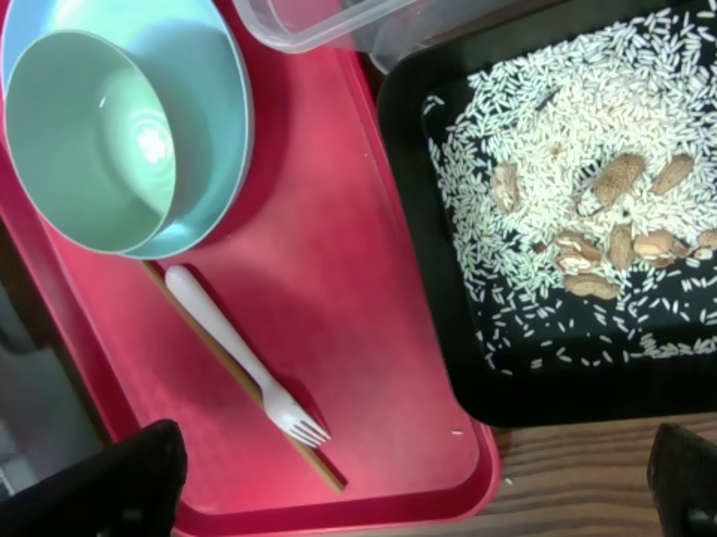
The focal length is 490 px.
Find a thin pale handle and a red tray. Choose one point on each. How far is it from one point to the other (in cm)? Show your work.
Thin pale handle: pixel (184, 285), depth ≈ 32.3 cm
Red tray: pixel (303, 263), depth ≈ 29.9 cm
Offset across the image ≈ 8.7 cm
Depth offset = 32.3 - 29.9 = 2.4 cm
Total distance = √(offset across the image² + depth offset²) = √(8.7² + 2.4²) = 9.0 cm
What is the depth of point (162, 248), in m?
0.309
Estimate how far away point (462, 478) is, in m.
0.308
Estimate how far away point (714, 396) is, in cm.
22.8
